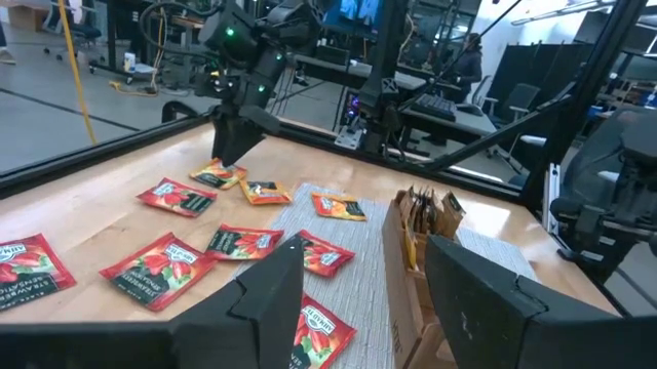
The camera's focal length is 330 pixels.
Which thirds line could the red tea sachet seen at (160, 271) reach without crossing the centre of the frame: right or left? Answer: Left.
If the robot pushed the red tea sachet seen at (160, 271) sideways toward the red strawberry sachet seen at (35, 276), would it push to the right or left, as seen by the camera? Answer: Left.
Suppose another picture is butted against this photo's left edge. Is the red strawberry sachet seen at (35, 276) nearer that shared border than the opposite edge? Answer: Yes.
